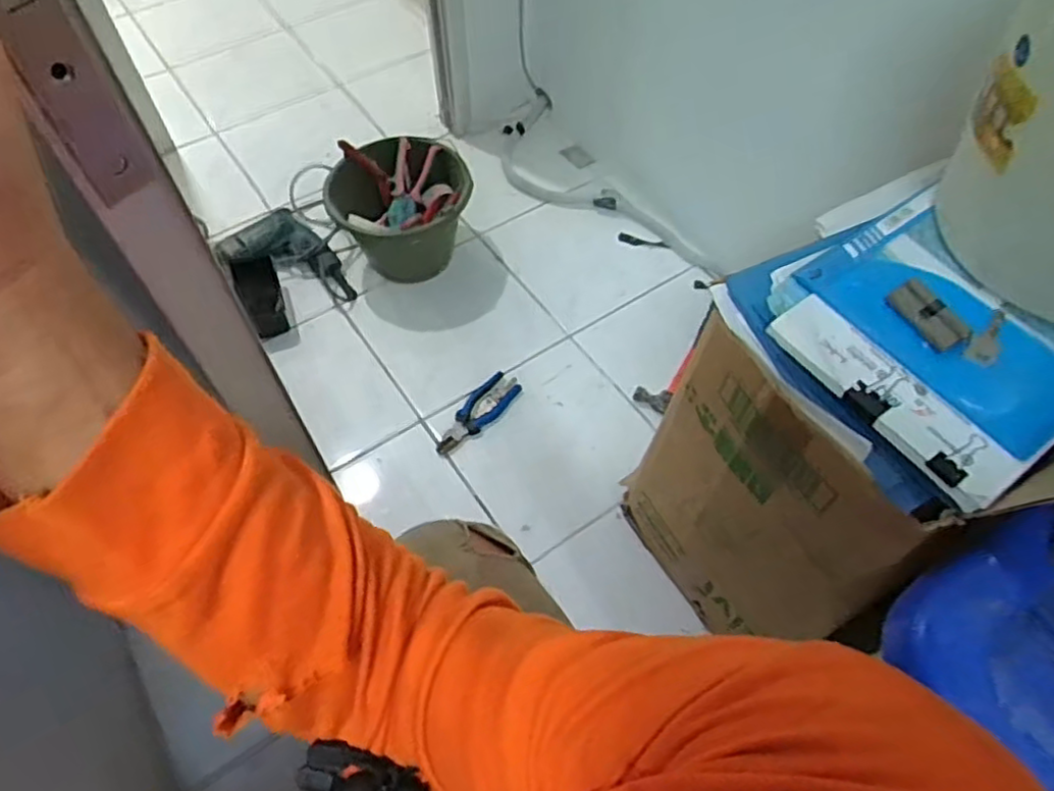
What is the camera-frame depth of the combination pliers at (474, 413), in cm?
112.7
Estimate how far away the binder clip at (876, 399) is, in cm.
55.7
